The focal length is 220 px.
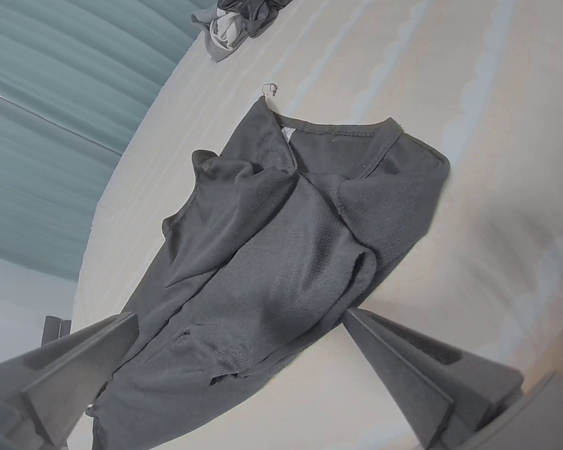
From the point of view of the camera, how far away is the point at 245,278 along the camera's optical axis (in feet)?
0.531

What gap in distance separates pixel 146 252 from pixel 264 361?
11.47 inches

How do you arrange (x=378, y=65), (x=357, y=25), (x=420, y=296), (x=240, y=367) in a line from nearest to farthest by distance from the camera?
1. (x=420, y=296)
2. (x=240, y=367)
3. (x=378, y=65)
4. (x=357, y=25)

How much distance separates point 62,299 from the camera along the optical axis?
1.555 m

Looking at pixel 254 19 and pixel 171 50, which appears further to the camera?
pixel 171 50

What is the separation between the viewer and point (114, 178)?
3.099ft

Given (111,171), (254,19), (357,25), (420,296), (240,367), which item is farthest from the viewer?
(111,171)

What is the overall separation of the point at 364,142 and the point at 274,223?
0.276ft

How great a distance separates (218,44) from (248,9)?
3.99 inches

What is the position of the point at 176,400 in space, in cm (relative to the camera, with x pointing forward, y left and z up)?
(16.3, 8.6, -16.3)

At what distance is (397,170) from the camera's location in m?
0.124

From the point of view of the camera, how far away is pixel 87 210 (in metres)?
1.457

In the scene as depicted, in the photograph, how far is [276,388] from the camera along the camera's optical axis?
0.129 m

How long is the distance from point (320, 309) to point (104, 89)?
1.743 m

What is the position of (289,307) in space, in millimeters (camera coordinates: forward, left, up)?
(129, -5, -47)

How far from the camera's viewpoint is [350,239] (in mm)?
124

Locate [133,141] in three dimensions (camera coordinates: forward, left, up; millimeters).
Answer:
(930, 738, 421)

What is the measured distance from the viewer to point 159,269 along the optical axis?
25.6 centimetres

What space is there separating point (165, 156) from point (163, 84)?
126.5 centimetres

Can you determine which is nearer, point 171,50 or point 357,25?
point 357,25

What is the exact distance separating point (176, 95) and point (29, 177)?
5.316ft

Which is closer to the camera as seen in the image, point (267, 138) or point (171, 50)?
point (267, 138)

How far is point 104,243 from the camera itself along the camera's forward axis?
59.4 centimetres
